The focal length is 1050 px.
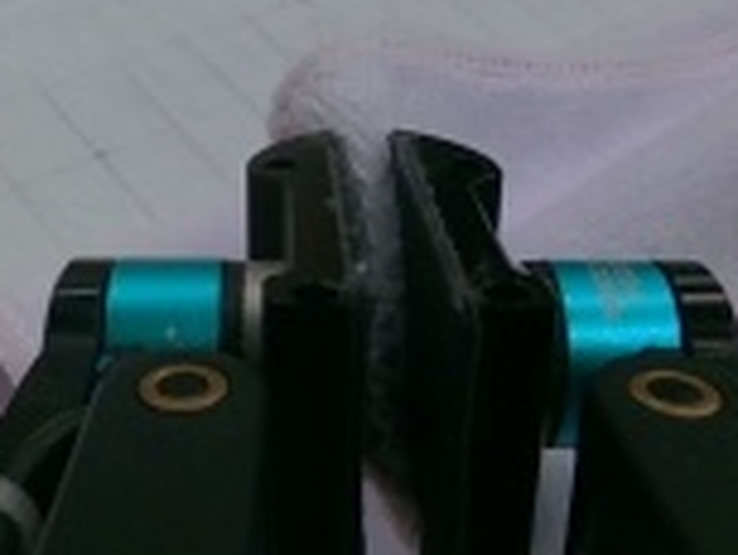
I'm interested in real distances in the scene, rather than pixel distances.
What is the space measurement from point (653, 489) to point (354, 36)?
21.3 centimetres

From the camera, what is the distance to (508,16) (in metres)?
0.288

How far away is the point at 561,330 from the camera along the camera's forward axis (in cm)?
8.3

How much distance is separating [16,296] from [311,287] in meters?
0.120

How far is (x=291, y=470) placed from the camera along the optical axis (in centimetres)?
8.3

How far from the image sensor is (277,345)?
0.264 feet

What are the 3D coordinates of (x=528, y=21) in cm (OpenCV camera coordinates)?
(4.3, -7.1, 28.9)

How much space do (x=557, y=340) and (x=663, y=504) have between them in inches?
0.80

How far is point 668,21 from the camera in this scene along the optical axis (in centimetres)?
30.7

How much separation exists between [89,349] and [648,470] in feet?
0.138

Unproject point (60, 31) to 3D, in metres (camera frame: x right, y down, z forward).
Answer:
(-0.073, -0.058, 0.236)

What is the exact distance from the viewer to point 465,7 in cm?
28.6

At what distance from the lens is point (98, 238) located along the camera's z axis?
0.200m

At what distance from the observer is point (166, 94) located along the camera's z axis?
23.2 cm

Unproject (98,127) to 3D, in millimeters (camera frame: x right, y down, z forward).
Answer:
(-58, -32, 219)

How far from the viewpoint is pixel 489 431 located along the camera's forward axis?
0.082 metres
